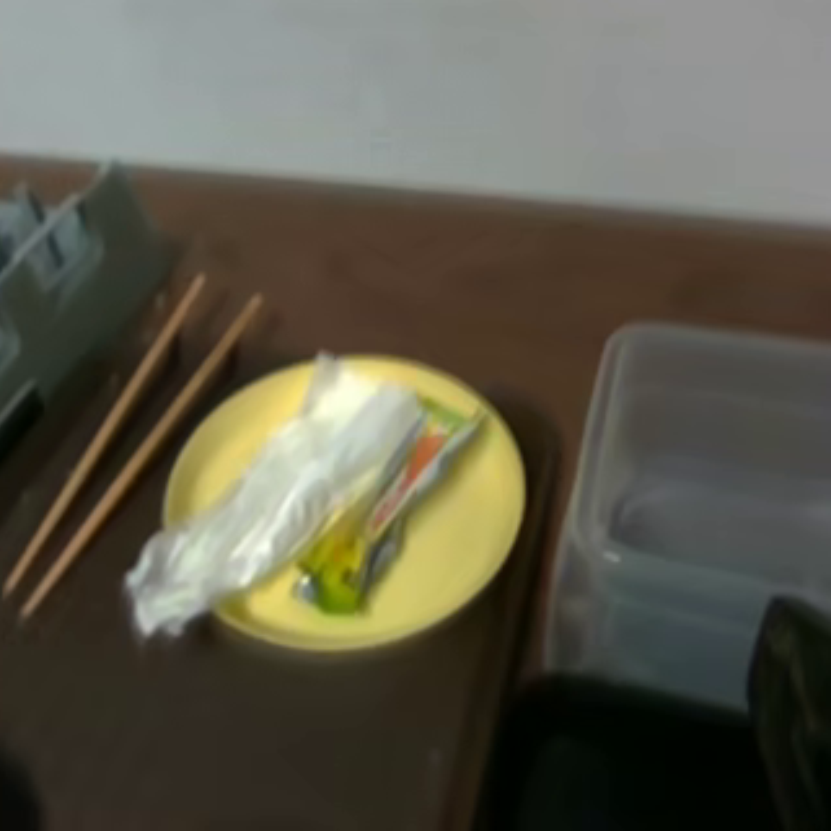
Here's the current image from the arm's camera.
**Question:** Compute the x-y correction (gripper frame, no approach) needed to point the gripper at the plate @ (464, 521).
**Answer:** Go 6.8 cm to the right and 18.1 cm down.

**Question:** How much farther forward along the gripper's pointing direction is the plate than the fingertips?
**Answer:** Close to 28.4 cm.

